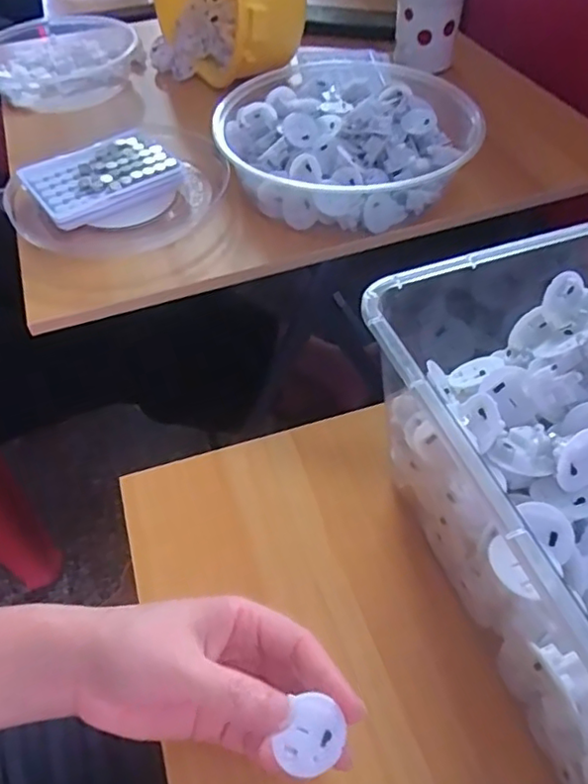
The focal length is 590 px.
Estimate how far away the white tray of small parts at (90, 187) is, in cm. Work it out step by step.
Opposite edges: (39, 206), (177, 158)
Real size ≈ 13.4 cm
Apparent size = sqrt((177 - 39)^2 + (206 - 158)^2) = 146 px
Depth = focal length * real size / apparent size = 590 * 13.4 / 146 = 54.2 cm
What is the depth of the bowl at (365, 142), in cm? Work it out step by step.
Opposite edges: (212, 133), (485, 133)
Real size ≈ 26.3 cm
Apparent size = 485 - 212 = 273 px
Depth = focal length * real size / apparent size = 590 * 26.3 / 273 = 56.8 cm
